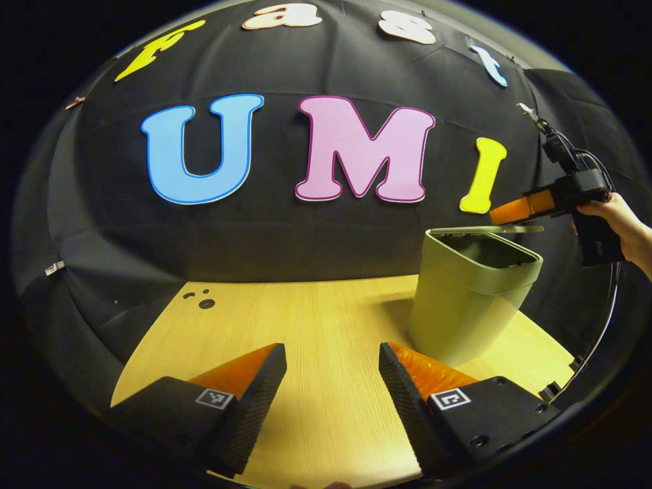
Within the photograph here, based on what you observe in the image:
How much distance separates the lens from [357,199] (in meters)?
0.534

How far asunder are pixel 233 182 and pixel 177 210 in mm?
181

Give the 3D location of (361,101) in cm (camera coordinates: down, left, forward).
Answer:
(-39.2, -8.3, 41.2)

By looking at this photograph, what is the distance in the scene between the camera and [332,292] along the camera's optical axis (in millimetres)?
643

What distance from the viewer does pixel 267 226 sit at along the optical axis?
53.9 cm

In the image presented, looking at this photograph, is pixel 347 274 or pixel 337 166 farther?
pixel 347 274

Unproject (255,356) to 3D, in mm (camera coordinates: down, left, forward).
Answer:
(80, 45, 117)

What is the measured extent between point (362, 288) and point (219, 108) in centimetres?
70.2

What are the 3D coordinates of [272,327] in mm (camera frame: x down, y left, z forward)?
(227, 132, 479)

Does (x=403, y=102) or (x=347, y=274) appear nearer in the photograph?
(x=403, y=102)

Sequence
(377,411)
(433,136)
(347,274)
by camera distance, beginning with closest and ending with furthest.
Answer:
(377,411) < (433,136) < (347,274)

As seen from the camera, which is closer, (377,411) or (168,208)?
(377,411)

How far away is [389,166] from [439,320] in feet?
1.359

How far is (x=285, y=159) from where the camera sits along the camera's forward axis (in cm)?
45.9

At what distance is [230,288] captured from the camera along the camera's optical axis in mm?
635

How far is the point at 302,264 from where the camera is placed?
0.621m

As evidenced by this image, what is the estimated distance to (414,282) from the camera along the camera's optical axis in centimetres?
69.7

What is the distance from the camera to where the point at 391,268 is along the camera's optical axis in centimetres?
66.9

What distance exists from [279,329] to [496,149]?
2.973ft

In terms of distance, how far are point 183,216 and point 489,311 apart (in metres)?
0.705

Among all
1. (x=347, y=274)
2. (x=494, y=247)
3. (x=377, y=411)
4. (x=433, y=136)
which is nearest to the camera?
(x=377, y=411)

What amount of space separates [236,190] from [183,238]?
8.85 inches

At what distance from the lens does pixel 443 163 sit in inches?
19.98
